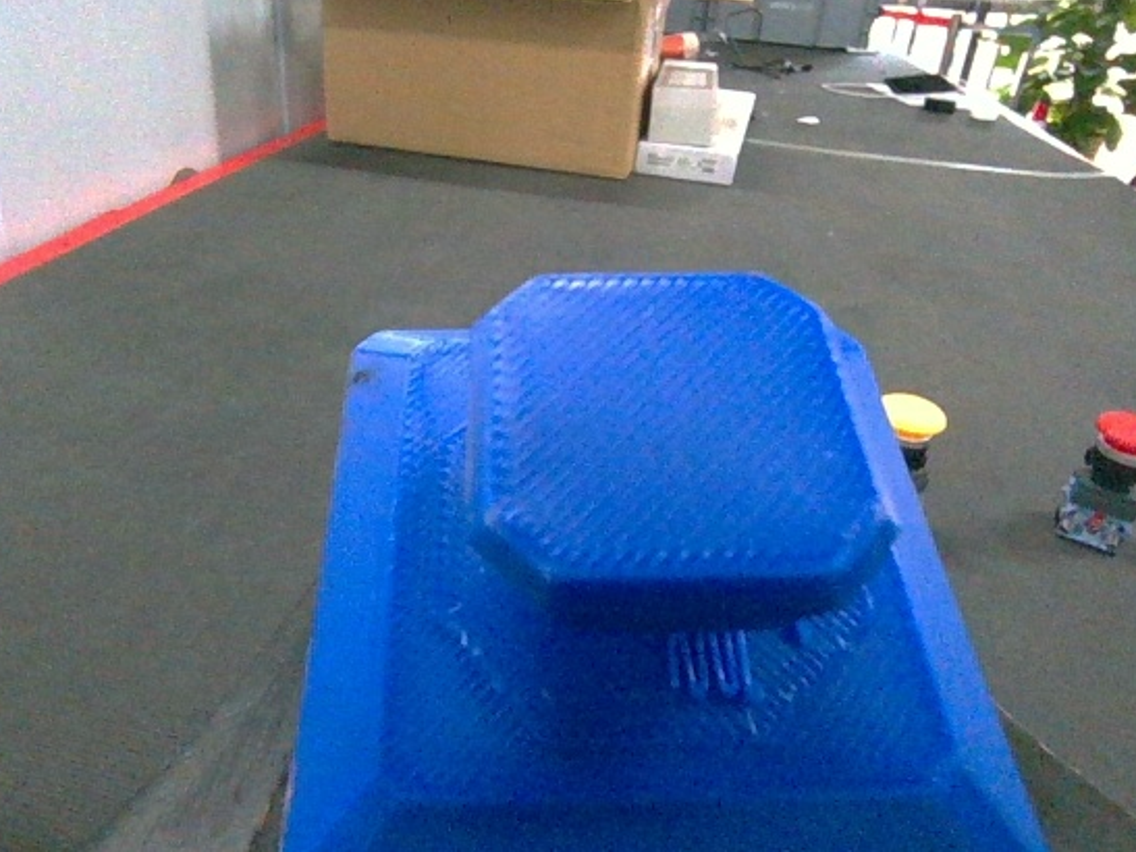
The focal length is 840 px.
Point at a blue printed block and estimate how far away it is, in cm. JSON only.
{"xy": [667, 541], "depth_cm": 6.2}
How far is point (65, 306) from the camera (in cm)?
73.8
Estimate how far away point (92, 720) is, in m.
0.369
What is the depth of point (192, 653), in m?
0.403
